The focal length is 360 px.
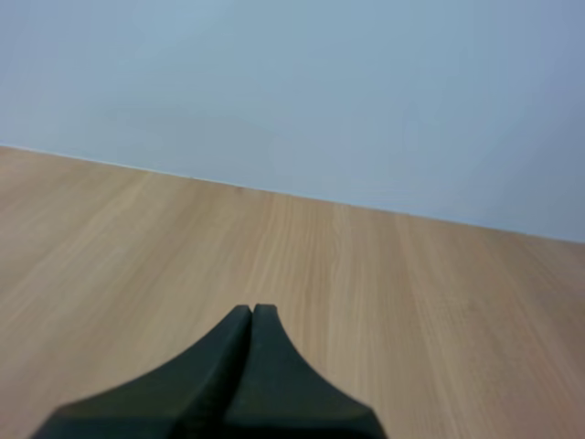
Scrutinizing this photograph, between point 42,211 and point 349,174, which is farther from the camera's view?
point 349,174

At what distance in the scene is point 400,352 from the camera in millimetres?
288

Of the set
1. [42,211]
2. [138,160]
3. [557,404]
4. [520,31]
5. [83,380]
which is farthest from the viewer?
[138,160]

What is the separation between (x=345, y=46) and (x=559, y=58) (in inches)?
8.74

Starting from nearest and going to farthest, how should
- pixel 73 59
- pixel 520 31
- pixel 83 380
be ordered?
pixel 83 380, pixel 520 31, pixel 73 59

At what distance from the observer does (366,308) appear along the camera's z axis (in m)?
0.325

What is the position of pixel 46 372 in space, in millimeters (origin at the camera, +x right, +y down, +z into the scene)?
(-167, 100, 235)

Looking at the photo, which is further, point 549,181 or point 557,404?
point 549,181

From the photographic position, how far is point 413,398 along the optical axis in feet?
0.835

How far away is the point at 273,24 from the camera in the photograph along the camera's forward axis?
1.240 feet

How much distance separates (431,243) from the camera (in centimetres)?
43.1

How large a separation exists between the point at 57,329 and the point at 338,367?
0.703ft

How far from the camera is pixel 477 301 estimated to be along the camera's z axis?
1.157 ft

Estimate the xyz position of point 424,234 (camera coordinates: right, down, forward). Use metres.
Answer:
(0.164, 0.015, 0.448)

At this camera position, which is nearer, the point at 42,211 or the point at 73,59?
the point at 42,211

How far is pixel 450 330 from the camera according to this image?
0.315 meters

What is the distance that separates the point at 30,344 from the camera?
0.251 meters

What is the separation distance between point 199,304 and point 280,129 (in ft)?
0.788

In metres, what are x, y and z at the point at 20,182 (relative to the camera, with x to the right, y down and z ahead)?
(-0.334, -0.050, 0.427)

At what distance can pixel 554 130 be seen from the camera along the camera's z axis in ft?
1.330

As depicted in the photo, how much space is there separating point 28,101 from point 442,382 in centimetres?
57.3

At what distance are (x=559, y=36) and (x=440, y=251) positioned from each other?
0.821ft

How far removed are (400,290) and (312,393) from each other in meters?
0.310
